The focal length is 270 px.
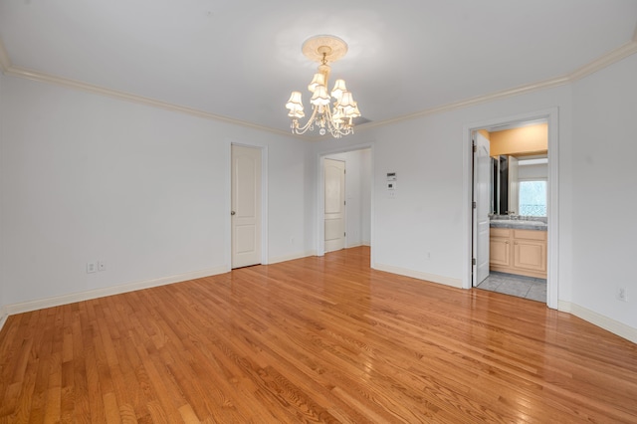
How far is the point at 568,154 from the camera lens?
296cm

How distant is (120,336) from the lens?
2432 millimetres

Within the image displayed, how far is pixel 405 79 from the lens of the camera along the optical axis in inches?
121

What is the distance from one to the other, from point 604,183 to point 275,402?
11.5 ft

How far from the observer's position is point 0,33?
90.0 inches

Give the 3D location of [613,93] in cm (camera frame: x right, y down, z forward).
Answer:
(279, -112, 256)

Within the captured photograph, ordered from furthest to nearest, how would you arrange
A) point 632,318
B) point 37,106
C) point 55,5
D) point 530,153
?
point 530,153
point 37,106
point 632,318
point 55,5

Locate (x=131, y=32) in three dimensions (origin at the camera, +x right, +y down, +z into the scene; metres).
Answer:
(-1.54, -1.48, 2.24)

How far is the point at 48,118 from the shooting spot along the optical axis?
3061 mm

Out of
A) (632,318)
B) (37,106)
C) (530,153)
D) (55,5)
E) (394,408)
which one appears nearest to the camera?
(394,408)

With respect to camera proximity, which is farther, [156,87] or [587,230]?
[156,87]

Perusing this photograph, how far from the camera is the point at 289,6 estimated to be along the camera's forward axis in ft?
6.36

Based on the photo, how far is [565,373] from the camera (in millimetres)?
1908

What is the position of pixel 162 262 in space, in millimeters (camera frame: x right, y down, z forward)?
(-2242, 723, 3910)

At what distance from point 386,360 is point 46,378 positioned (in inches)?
94.0

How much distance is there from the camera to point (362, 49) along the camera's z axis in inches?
97.4

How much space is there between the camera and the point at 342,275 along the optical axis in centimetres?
448

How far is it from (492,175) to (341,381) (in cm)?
472

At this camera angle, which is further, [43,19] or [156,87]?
[156,87]

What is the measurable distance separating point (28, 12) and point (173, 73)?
3.61ft

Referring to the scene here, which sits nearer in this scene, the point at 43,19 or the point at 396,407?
the point at 396,407

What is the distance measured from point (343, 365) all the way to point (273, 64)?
281 centimetres

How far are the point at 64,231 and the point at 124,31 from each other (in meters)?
2.37
